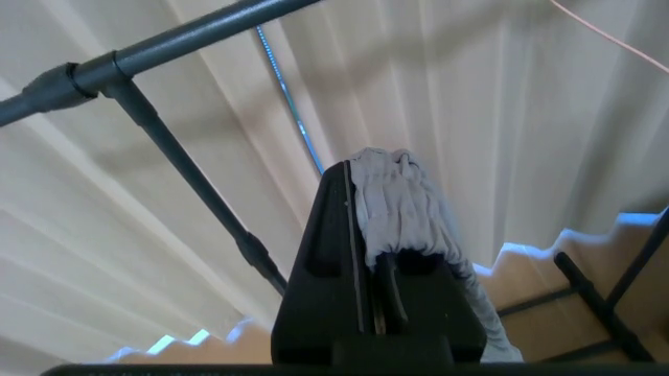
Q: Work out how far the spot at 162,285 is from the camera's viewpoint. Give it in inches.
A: 40.4 in
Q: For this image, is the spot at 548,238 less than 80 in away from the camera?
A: Yes
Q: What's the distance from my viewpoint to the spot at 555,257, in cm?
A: 115.6 cm
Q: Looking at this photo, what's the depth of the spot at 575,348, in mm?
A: 985 mm
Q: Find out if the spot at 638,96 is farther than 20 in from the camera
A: Yes
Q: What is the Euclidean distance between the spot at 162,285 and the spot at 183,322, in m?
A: 0.270 m
